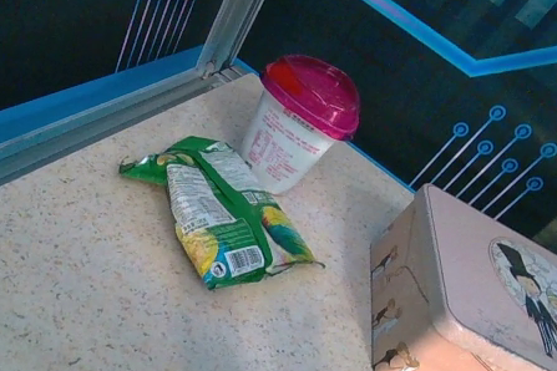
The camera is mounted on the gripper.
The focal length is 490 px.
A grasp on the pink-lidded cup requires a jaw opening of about 8.2 cm.
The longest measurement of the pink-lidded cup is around 11.8 cm.
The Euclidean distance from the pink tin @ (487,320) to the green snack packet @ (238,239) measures 18.8 cm.
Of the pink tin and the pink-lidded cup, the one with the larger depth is the pink-lidded cup.
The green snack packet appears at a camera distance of 36.4 cm.
